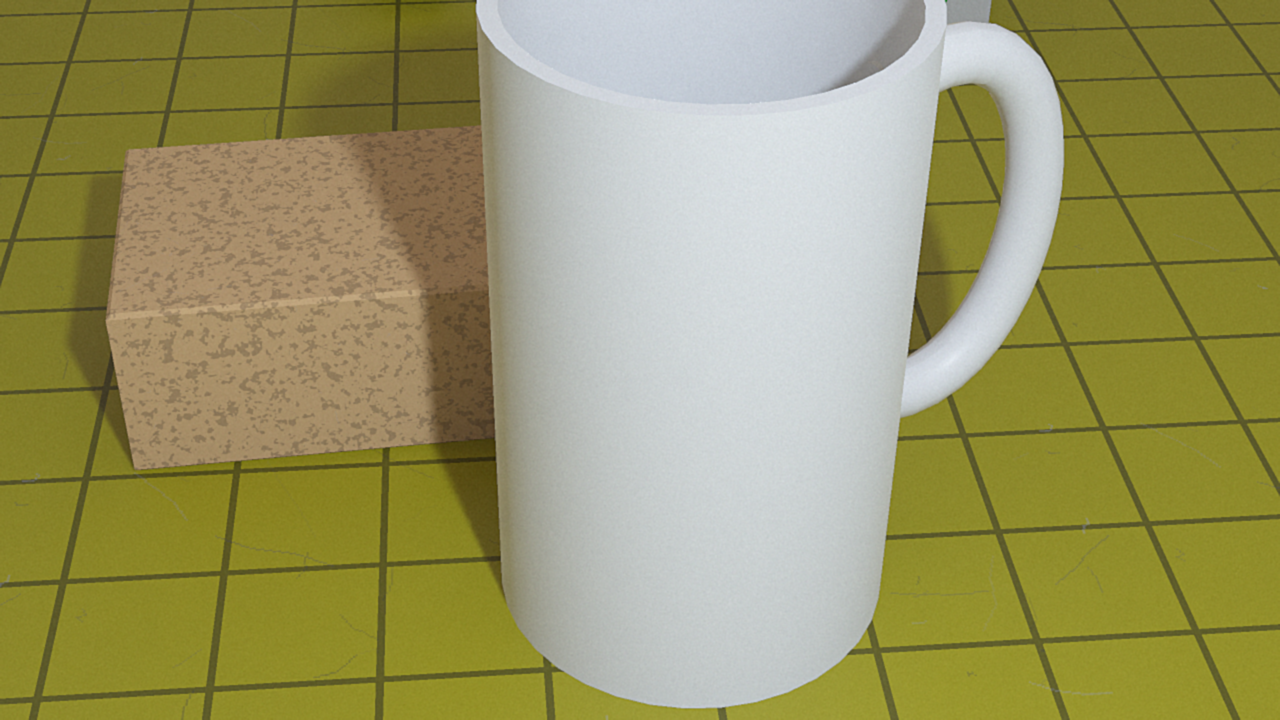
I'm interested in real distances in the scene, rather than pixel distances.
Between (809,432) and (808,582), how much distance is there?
32 mm

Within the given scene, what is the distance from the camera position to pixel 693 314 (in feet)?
0.87

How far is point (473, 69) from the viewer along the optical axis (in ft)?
1.61

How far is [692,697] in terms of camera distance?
31.1 cm

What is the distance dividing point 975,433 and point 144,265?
0.16m

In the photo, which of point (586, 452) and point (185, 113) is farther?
point (185, 113)

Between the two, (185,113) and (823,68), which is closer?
(823,68)

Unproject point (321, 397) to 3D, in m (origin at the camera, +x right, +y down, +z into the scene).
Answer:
(-0.060, 0.007, 0.355)

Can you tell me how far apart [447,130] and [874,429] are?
0.14m

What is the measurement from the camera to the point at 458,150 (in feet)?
1.26

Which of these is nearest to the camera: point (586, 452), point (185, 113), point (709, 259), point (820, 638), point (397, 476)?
point (709, 259)

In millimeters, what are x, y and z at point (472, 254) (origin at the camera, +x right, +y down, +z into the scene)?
(-31, -20, 355)

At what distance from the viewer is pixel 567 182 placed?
260mm

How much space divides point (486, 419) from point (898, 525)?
81 millimetres

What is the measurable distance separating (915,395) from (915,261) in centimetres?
5.4

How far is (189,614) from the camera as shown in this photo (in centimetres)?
32.9

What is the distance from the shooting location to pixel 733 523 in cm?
28.9

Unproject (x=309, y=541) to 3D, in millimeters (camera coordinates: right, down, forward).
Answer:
(-60, 33, 344)

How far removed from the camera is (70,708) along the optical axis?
311 millimetres

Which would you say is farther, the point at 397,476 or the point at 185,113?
the point at 185,113

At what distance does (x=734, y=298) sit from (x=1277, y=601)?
133mm

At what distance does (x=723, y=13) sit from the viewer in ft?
1.01

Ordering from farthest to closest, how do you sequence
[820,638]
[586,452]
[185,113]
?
[185,113] → [820,638] → [586,452]
